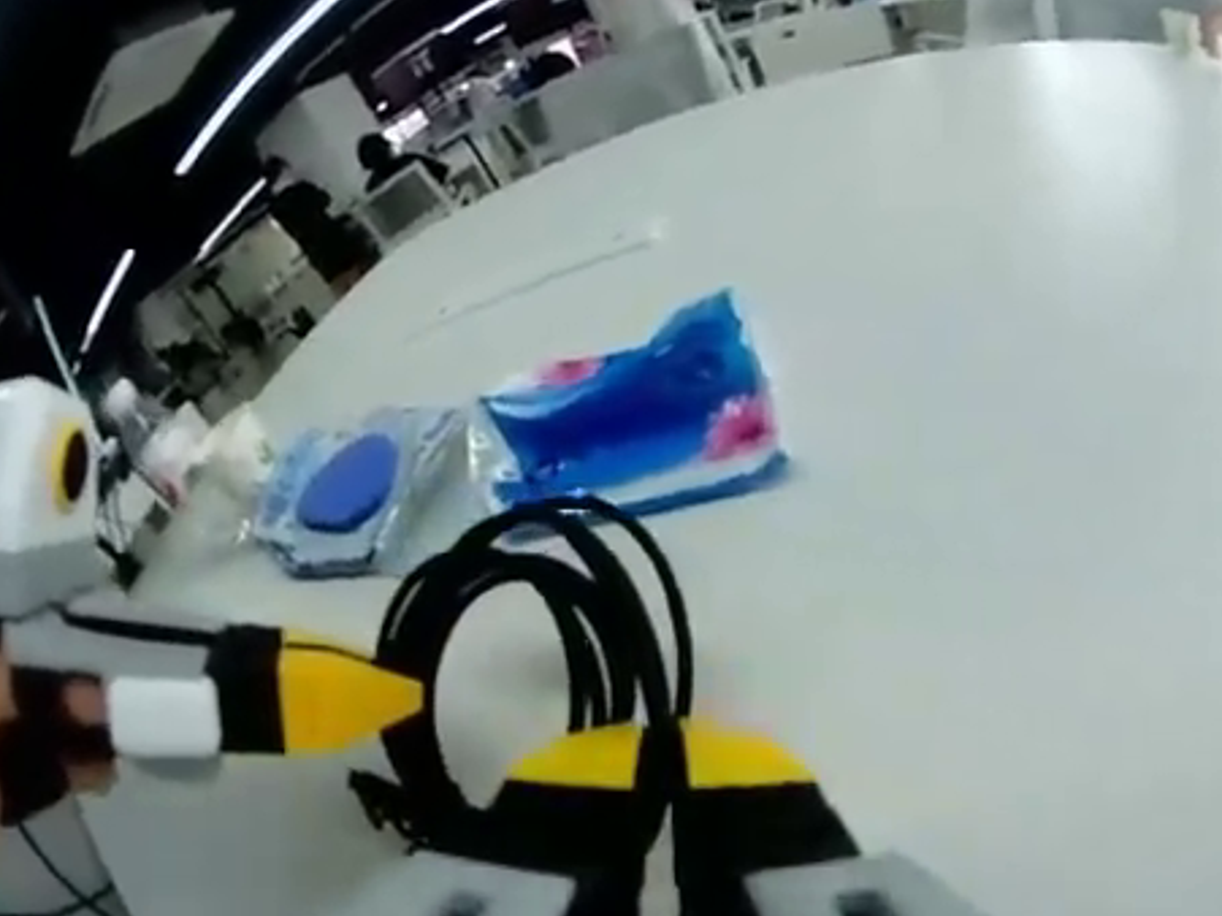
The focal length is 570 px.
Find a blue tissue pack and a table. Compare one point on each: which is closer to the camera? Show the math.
Blue tissue pack: at (632, 405), depth ≈ 23.8 cm
Table: at (1123, 356), depth ≈ 16.5 cm
Depths: 16.5 < 23.8
Answer: table
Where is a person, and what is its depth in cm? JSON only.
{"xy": [646, 4], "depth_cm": 178.7}
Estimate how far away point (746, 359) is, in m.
0.221
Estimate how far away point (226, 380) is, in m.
4.311
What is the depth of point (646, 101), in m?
1.094
